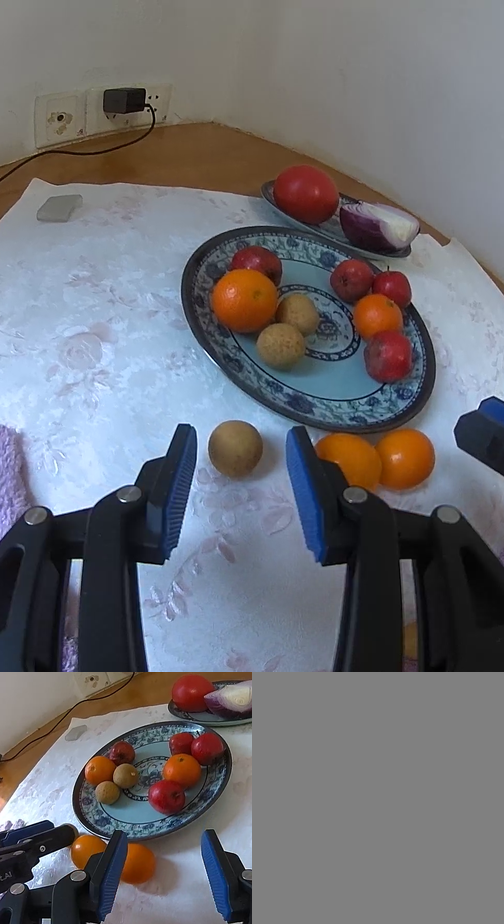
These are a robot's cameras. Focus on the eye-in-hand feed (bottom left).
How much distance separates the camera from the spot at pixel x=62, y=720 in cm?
52.7 cm
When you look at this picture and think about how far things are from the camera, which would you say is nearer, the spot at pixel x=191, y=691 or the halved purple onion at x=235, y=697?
The halved purple onion at x=235, y=697
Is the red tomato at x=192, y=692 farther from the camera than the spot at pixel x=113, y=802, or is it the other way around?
The red tomato at x=192, y=692
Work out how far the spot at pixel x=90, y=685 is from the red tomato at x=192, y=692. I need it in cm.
40.2 cm
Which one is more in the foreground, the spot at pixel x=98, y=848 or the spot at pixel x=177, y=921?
The spot at pixel x=177, y=921
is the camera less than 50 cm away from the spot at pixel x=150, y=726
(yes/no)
Yes
